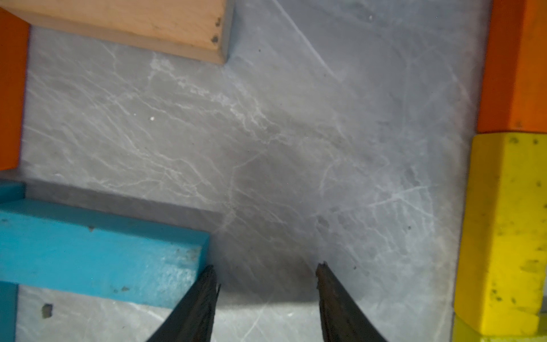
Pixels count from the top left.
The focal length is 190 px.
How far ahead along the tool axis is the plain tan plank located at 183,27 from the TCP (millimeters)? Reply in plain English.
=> The along-axis distance from the fingertips to the plain tan plank located at 183,27 works out to 29 mm.
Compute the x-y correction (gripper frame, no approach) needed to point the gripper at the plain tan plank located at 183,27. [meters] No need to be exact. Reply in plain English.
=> The in-plane displacement from the gripper axis to the plain tan plank located at 183,27 amounts to 0.03 m left and 0.10 m up.
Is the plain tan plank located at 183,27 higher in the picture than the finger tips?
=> Yes.
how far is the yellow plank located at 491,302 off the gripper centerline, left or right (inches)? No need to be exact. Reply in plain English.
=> The left/right displacement of the yellow plank located at 491,302 relative to the tool tip is 4 in right.
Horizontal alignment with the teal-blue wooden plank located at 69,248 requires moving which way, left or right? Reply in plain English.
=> Measured against the claw, the teal-blue wooden plank located at 69,248 lies left.
